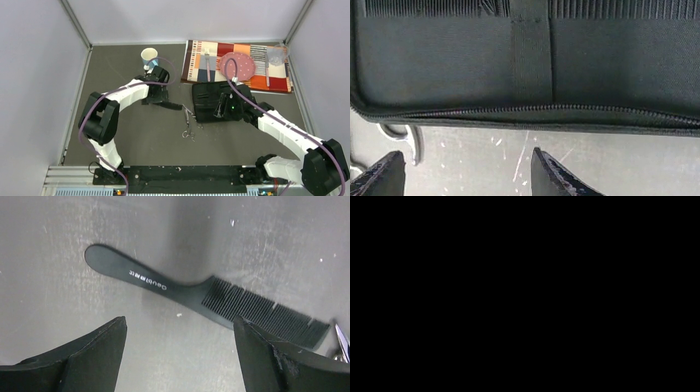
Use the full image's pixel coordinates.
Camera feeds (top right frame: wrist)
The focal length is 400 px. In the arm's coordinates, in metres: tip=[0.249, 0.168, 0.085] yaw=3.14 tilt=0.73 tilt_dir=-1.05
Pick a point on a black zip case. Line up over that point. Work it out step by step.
Black zip case: pixel (558, 62)
Spot straight below the gripper: (511, 123)
Gap right in the image: about 0.020 m
Gap up in the image: about 0.030 m
Image right, in the arm's axes = (cos(yaw), sin(yaw)) = (cos(3.14), sin(3.14)) = (-1.000, 0.002)
Image up, in the arm's axes = (-sin(yaw), cos(yaw)) = (-0.002, -1.000)
Move = gap right * image right + gap up * image up = 0.020 * (-1.000, 0.002) + 0.030 * (-0.002, -1.000) = (-0.020, -0.030) m
Goal = tip + move = (0.249, 0.168) + (-0.020, -0.030) = (0.229, 0.138) m
Length of the move = sqrt((-0.020)^2 + (-0.030)^2) = 0.036 m
Lined up already (within 0.02 m)? 0.036 >= 0.02, so no
